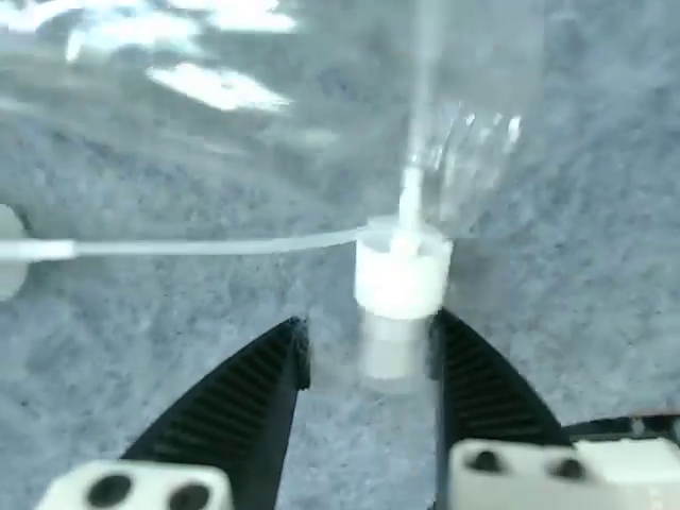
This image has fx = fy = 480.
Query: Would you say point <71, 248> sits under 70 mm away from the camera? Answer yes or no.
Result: No.
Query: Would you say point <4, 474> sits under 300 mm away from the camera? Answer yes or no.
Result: Yes.
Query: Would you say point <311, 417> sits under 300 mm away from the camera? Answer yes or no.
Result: Yes.
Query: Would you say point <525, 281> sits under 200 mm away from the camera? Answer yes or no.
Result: Yes.
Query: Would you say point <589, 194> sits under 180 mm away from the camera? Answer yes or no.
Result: Yes.
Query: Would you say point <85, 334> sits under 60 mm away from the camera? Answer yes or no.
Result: No.
